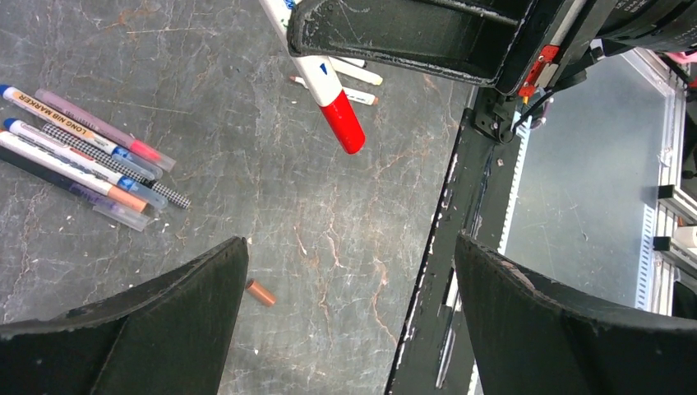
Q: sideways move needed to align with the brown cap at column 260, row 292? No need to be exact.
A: 4 inches to the left.
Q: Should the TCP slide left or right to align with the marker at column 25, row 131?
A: Left.
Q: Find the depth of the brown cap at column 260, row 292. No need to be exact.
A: 14 inches.
